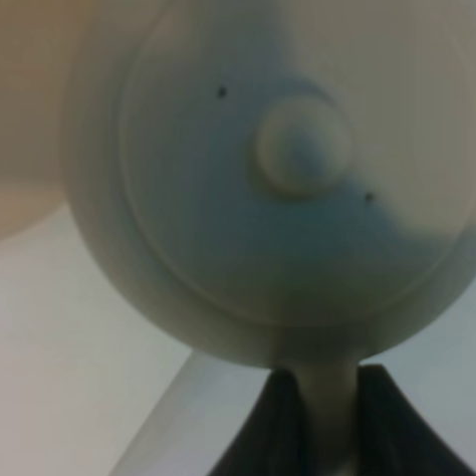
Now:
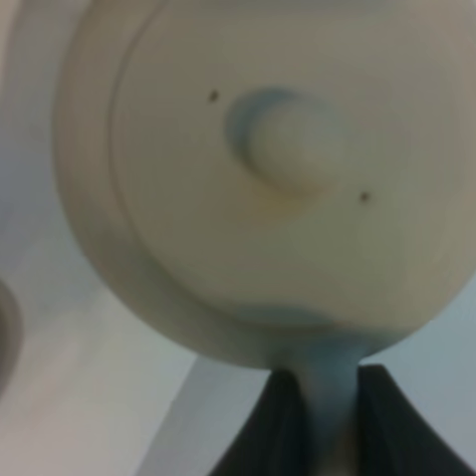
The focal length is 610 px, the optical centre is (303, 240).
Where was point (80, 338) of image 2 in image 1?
out of view
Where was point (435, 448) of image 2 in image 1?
on the gripper
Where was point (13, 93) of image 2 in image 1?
out of view
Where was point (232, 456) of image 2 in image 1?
on the gripper
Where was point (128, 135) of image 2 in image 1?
out of view
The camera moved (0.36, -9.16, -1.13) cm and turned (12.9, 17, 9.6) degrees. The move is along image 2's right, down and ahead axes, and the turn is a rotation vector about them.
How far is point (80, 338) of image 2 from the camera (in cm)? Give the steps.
In image 1: out of view, so can't triangulate
Depth ≈ 23.7 cm
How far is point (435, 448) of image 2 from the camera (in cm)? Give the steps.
In image 1: it moves with the camera, so can't triangulate
Depth ≈ 8.6 cm
